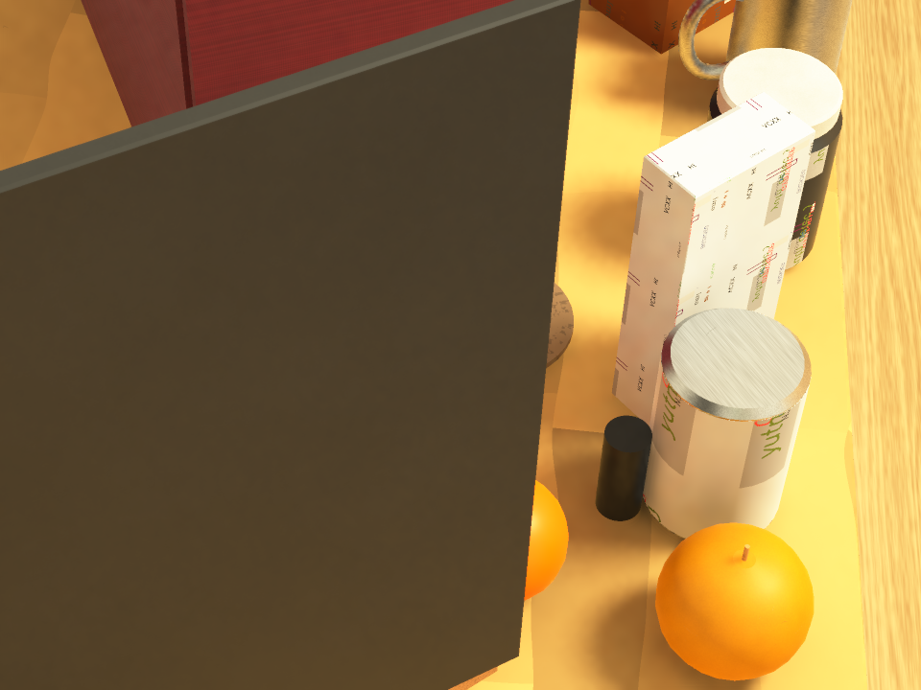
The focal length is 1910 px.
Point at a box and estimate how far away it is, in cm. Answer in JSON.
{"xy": [709, 232], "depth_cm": 94.3}
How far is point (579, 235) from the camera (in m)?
1.149
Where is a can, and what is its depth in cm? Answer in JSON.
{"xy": [724, 420], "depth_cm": 91.8}
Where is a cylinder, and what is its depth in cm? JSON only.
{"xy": [623, 468], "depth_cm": 97.3}
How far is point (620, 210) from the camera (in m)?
1.164
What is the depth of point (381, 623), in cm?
74.4
